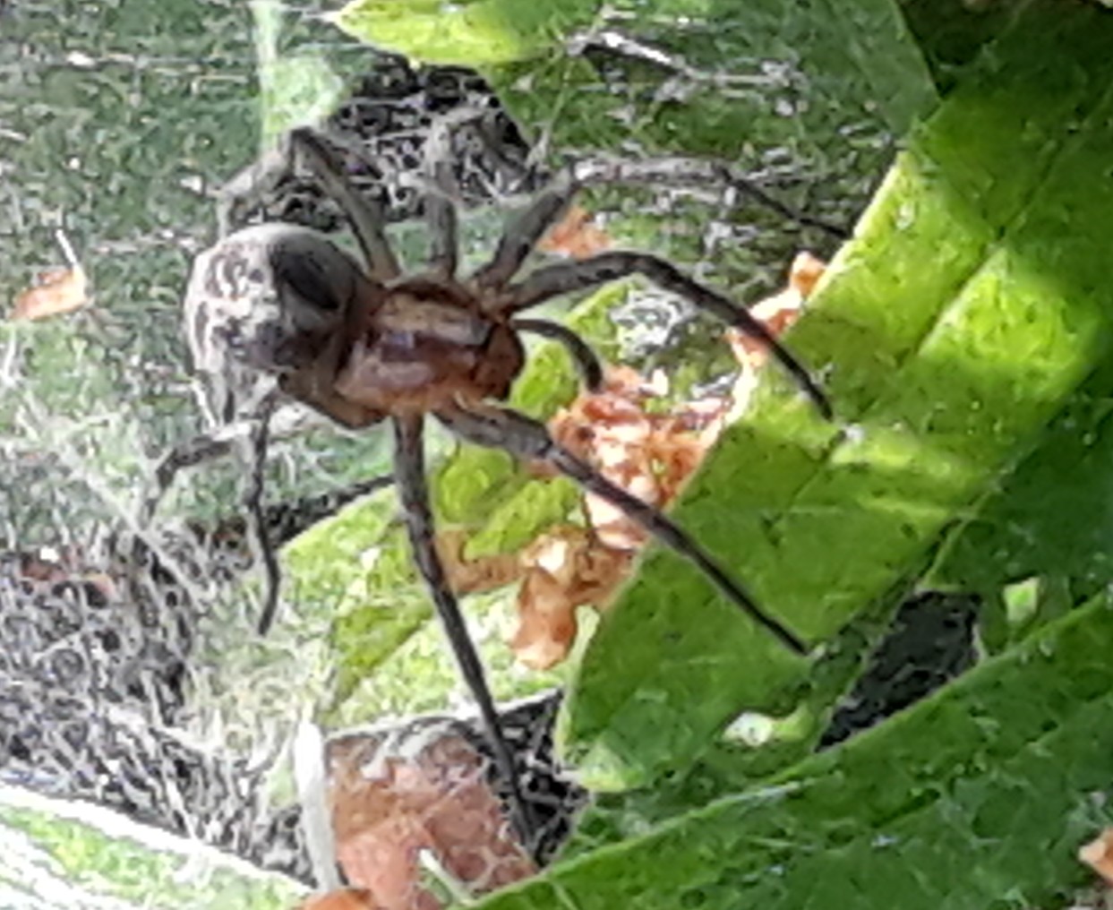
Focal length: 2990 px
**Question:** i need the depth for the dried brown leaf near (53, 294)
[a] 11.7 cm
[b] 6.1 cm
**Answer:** [a] 11.7 cm

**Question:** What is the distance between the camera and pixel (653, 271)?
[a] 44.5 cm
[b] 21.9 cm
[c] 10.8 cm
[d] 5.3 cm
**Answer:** [c] 10.8 cm

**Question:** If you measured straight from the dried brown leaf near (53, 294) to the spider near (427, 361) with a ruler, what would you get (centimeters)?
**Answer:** 1.5 cm.

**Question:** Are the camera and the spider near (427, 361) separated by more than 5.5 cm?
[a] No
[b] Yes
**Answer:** [b] Yes

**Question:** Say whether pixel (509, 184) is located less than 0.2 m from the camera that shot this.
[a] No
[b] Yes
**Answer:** [b] Yes

